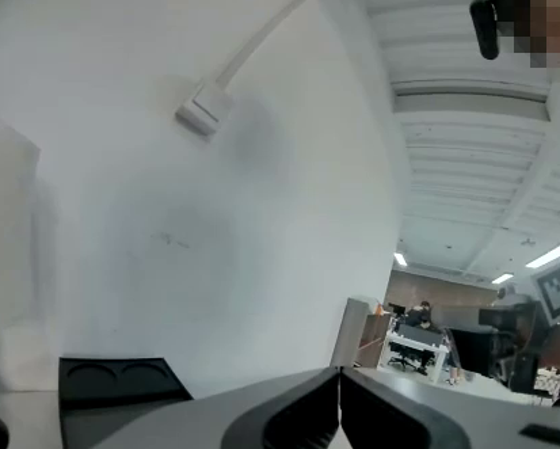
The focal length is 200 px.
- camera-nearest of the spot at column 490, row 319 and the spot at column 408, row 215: spot at column 490, row 319
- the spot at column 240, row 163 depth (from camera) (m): 0.5
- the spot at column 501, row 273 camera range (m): 3.1
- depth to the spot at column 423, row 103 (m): 1.2
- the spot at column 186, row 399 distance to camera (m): 0.3
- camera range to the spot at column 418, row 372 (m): 2.9
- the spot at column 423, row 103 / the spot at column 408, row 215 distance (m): 2.3
